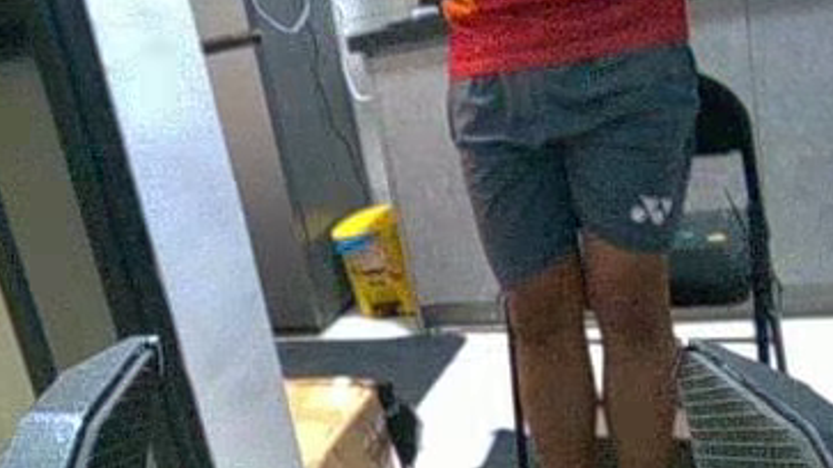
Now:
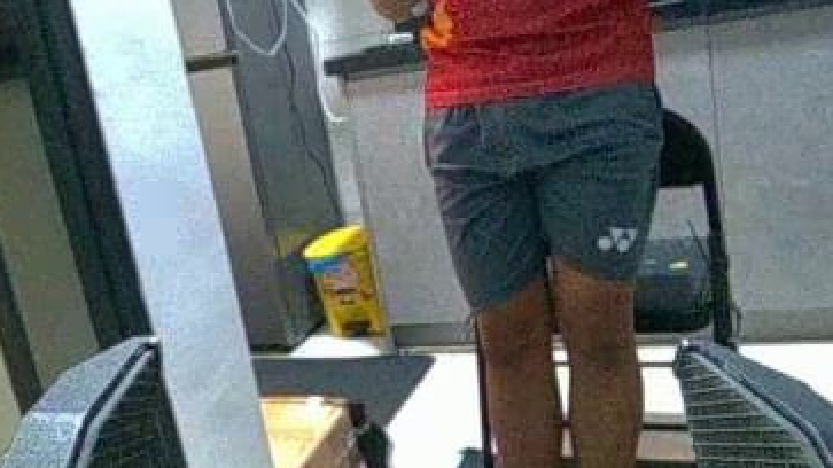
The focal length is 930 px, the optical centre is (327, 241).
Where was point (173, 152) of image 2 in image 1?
[189, 130]
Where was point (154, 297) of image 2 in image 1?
[172, 278]
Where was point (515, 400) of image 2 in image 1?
[546, 379]
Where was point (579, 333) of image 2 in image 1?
[612, 310]
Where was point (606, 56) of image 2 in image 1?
[636, 19]
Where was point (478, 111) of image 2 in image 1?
[503, 80]
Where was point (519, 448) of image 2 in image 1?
[552, 429]
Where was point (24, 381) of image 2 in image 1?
[39, 367]
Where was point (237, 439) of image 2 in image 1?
[260, 423]
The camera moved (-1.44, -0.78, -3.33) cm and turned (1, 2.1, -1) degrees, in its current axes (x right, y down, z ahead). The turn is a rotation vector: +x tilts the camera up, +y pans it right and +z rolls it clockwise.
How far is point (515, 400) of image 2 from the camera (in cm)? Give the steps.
In image 1: (546, 379)
Lens distortion: small
Without the rotation = (546, 379) rotated by (-1, -2.1, 1) degrees = (508, 398)
Parallax in x = 508 - 515 = -7 px, too small to triangulate
Depth ≈ 132.7 cm
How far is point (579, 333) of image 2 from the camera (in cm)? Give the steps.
In image 1: (612, 310)
Lens distortion: small
Without the rotation = (612, 310) rotated by (-1, -2.1, 1) degrees = (574, 330)
Parallax in x = 574 - 579 = -5 px, too small to triangulate
Depth ≈ 127.4 cm
